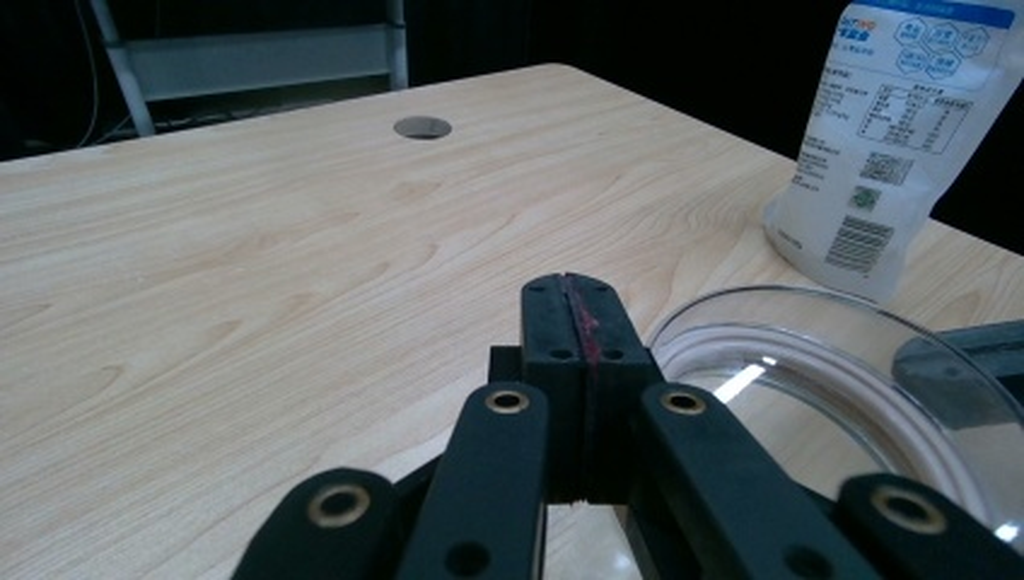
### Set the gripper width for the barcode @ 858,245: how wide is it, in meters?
0.024 m, roughly.

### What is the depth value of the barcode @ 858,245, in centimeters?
The depth is 30.3 cm.

